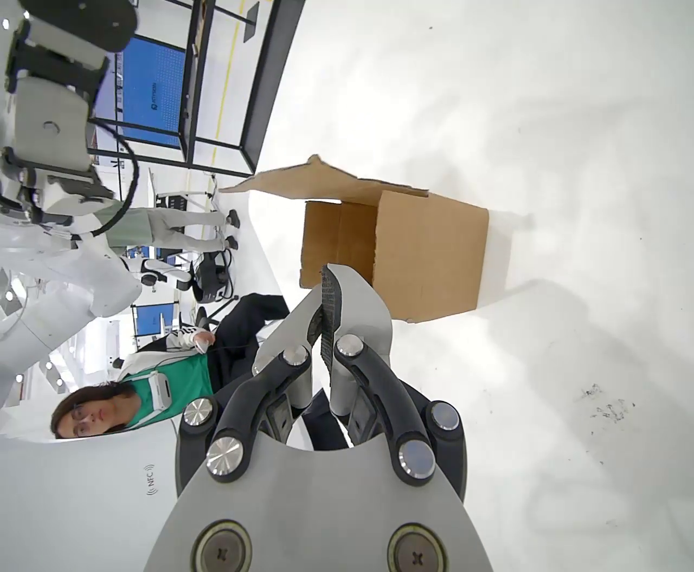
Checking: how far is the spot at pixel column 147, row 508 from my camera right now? Approximately 0.319 m
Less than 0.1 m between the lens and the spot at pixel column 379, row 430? Yep
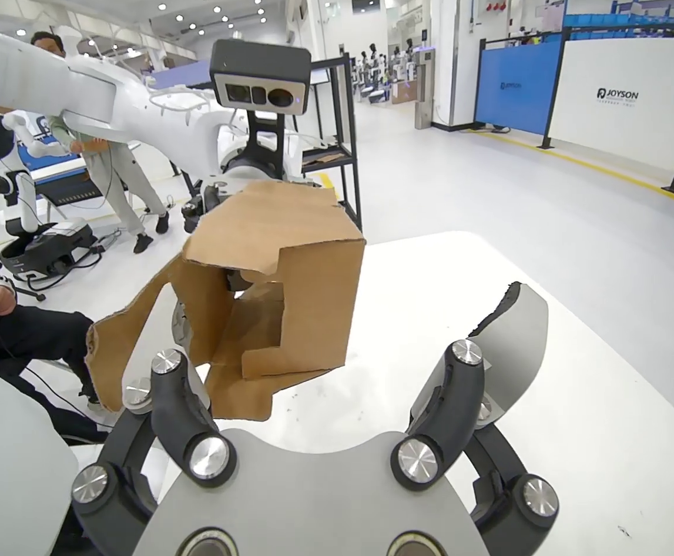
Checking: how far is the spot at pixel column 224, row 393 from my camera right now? Approximately 0.141 m
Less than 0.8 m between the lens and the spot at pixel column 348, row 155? Nope
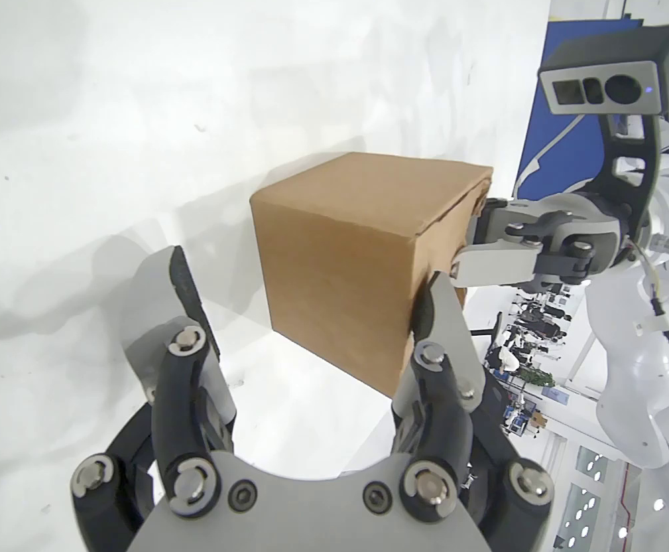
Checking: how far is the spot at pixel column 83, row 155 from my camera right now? Approximately 0.086 m
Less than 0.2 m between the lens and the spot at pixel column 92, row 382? Yep
